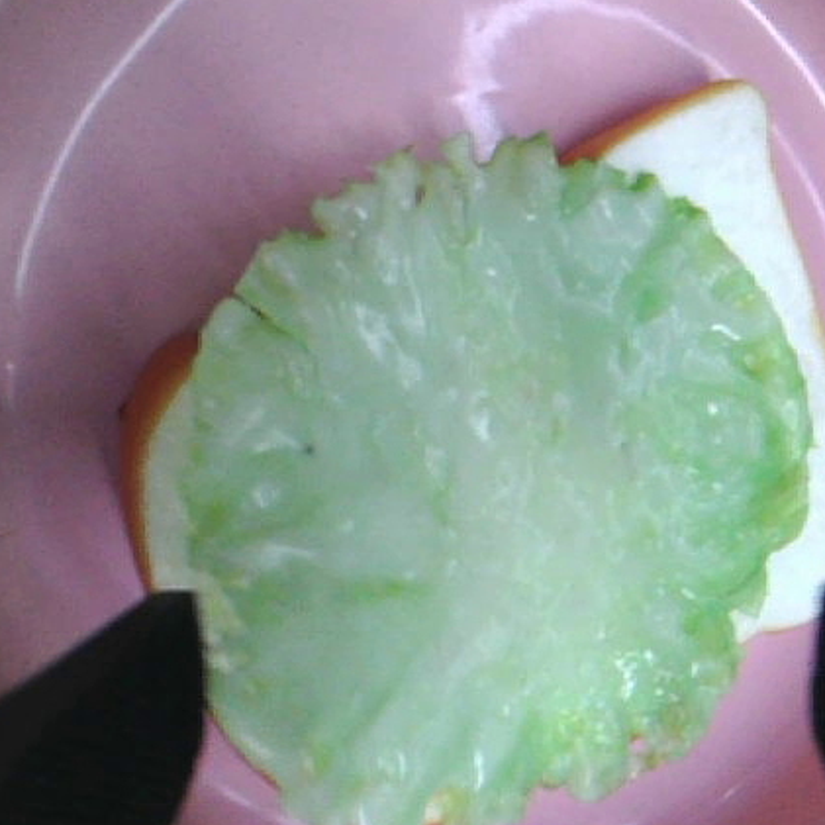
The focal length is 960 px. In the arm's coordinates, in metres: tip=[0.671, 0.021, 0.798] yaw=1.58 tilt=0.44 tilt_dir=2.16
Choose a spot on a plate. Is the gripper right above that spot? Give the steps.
Plate: pixel (104, 138)
Going straight down, the gripper lands at: (420, 571)
Offset right in the picture ~ -0.044 m
Offset up in the picture ~ 0.065 m
Picture right, in the arm's axes = (cos(yaw), sin(yaw)) = (cos(1.58), sin(1.58)) = (-0.009, 1.000)
Picture up, in the arm's axes = (-sin(yaw), cos(yaw)) = (-1.000, -0.009)
Move = offset right * picture right + offset up * picture up = -0.044 * (-0.009, 1.000) + 0.065 * (-1.000, -0.009) = (-0.065, -0.045) m
New position = tip + move = (0.671, 0.021) + (-0.065, -0.045) = (0.606, -0.024) m
Distance to move = sqrt((-0.065)**2 + (-0.045)**2) = 0.079 m
Lined up (within 0.02 m)? 0.079 >= 0.02, so no
